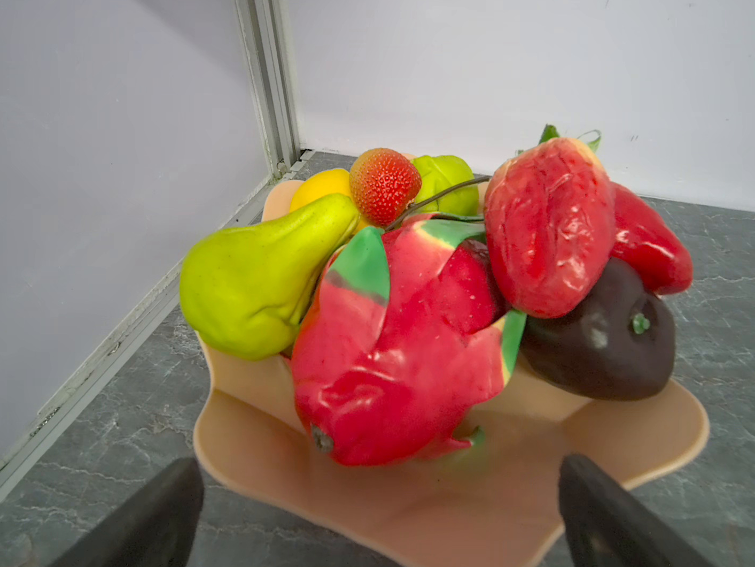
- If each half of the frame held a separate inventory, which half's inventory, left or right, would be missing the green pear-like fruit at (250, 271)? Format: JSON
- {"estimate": "right"}
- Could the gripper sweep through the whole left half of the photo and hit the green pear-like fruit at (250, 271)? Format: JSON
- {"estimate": "yes"}
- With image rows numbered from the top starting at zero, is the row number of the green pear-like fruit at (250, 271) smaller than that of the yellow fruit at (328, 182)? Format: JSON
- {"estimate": "no"}
